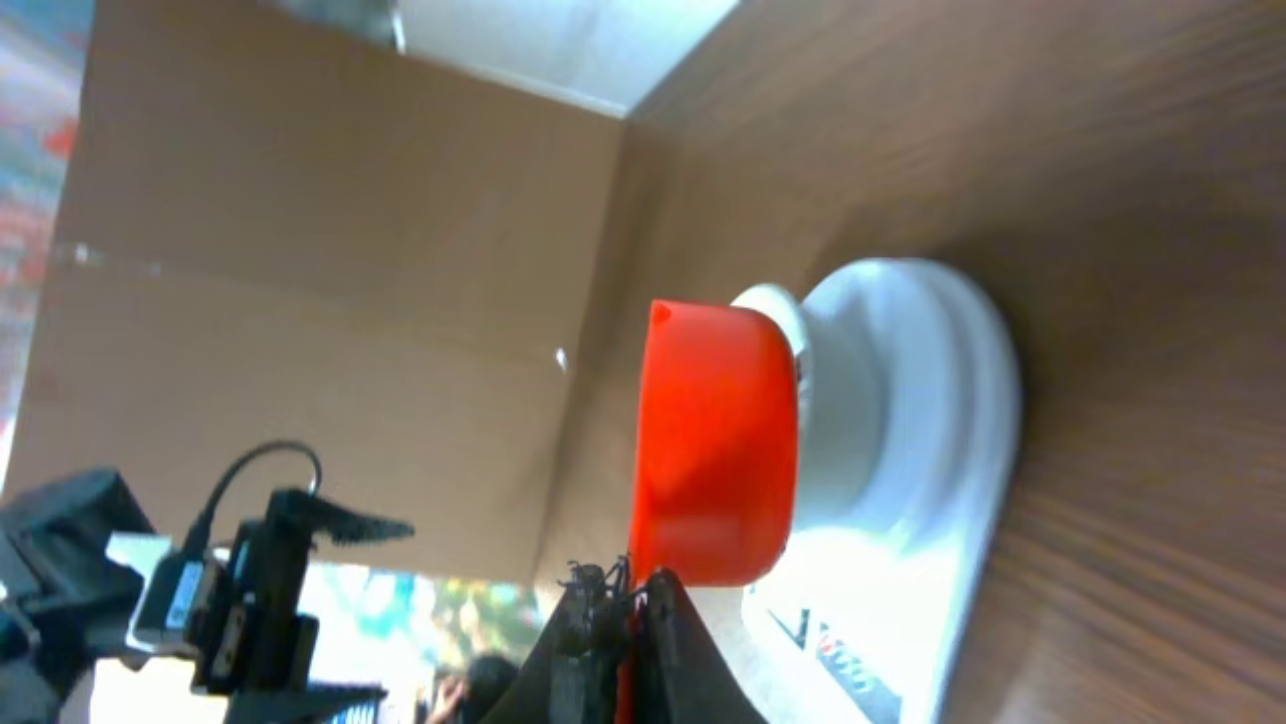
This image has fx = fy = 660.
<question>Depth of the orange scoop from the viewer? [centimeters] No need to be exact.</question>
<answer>The orange scoop is at a depth of 11 cm.</answer>
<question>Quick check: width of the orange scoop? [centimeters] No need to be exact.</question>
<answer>The width of the orange scoop is 3 cm.</answer>
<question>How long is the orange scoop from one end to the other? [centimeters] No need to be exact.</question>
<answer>The estimated length of the orange scoop is 5 cm.</answer>
